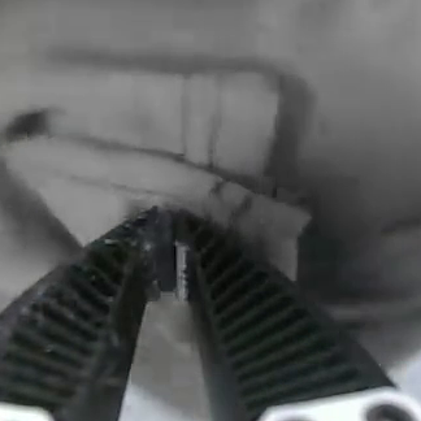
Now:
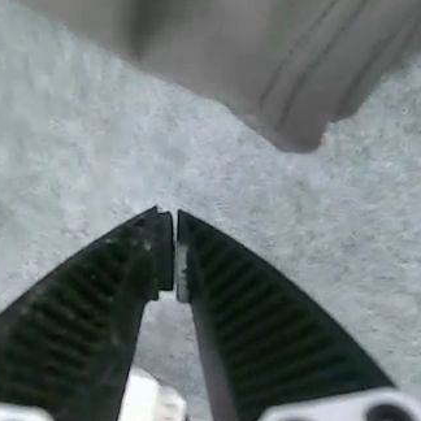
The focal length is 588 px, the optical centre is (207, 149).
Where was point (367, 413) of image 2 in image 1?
on the gripper
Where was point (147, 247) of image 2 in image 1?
on the gripper
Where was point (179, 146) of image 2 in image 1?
out of view
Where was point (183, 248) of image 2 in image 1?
on the gripper
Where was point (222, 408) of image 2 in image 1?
on the gripper
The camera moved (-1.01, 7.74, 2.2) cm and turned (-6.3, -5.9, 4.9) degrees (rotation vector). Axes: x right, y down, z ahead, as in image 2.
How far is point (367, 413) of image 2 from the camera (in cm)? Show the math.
Match in image 1: it moves with the camera, so can't triangulate
Depth ≈ 7.7 cm
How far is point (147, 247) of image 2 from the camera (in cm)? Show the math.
Match in image 1: it moves with the camera, so can't triangulate
Depth ≈ 12.1 cm
